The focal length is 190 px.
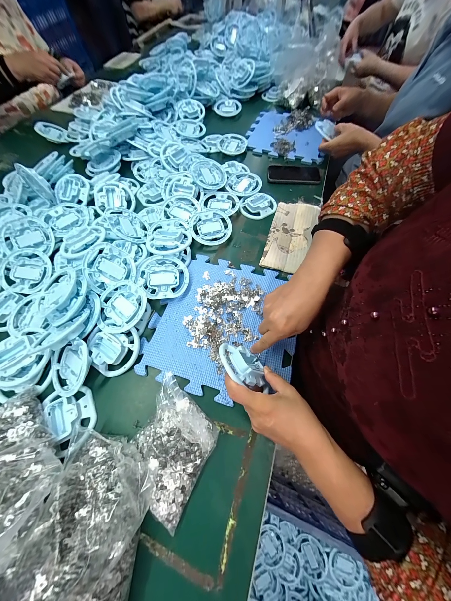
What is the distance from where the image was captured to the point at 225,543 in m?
0.260

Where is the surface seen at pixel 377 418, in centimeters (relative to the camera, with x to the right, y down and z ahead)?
(13.5, 10.5, 17.1)

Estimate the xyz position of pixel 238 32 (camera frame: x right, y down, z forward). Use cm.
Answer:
(7.6, -156.9, 112.9)

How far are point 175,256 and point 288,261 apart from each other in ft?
0.860

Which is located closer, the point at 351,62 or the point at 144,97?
the point at 144,97

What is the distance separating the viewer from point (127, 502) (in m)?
0.250

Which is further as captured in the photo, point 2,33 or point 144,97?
point 2,33

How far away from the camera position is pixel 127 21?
1.438 m

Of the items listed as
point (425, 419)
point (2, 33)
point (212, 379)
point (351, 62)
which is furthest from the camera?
point (351, 62)

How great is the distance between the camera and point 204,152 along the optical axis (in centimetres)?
64.7

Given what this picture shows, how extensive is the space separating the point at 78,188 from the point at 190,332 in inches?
20.35

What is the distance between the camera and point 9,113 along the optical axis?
0.882 meters

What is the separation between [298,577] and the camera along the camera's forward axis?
63.2 centimetres

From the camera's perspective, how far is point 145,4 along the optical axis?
1262 mm

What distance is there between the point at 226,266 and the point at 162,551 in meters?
0.463

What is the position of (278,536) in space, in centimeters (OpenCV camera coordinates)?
(18.4, 82.2, 67.0)

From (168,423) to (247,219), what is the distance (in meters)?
0.495

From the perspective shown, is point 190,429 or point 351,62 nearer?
point 190,429

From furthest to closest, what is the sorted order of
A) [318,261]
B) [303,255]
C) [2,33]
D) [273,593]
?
[2,33] → [273,593] → [303,255] → [318,261]

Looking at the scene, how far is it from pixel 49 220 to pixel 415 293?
698 mm

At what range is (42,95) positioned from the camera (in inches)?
36.10

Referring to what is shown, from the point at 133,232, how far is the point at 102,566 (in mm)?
531

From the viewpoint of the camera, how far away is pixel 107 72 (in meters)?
1.023
